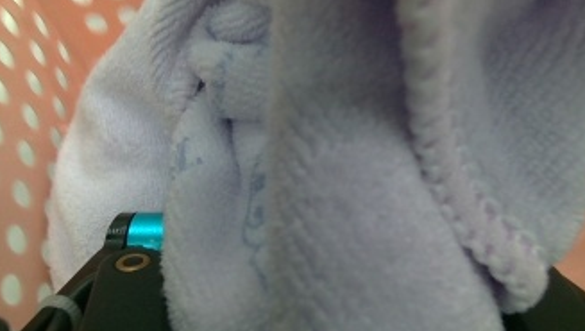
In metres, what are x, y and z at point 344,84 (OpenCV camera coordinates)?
(0.007, -0.011, 0.054)

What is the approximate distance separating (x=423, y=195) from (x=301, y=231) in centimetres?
1.8

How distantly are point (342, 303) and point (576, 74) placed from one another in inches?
1.89

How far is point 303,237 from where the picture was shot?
0.053m

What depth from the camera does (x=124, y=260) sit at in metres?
0.075

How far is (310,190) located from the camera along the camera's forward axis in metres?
0.053

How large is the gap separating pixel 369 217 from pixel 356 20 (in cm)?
2.6

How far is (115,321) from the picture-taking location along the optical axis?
61mm

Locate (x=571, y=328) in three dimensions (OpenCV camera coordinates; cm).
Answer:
(4.4, 2.6, 6.4)

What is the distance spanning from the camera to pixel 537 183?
6.2 cm

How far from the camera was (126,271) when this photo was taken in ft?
0.236

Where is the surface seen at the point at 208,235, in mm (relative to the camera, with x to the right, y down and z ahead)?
(-16, 13, 70)

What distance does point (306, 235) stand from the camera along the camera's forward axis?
5.3 cm

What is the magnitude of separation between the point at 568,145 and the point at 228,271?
2.26 inches

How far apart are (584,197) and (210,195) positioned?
0.199 ft

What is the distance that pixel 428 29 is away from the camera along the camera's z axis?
50mm

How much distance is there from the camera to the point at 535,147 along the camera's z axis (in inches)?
2.44
